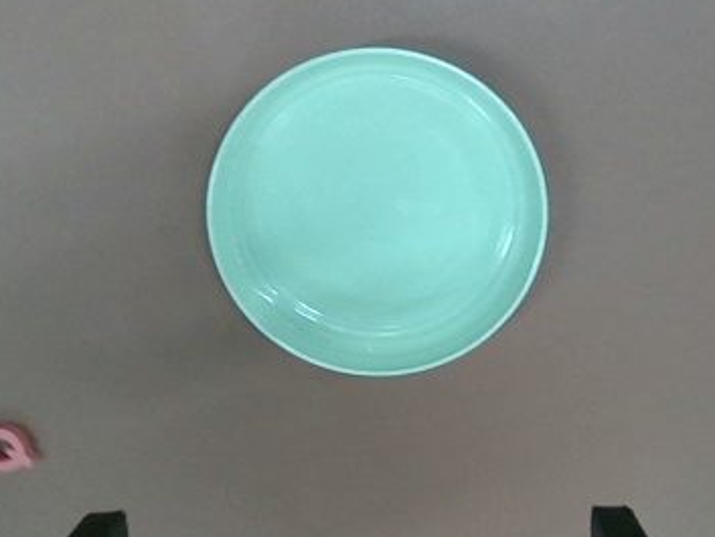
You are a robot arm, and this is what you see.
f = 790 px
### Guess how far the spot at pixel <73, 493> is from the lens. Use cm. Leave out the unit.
55.9

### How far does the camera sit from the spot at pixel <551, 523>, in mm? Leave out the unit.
547

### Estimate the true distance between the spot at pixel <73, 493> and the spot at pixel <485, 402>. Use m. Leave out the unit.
0.290

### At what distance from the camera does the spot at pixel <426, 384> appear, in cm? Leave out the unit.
51.6

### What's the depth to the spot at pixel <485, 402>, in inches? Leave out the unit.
20.4

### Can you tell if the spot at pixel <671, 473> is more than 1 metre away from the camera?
no

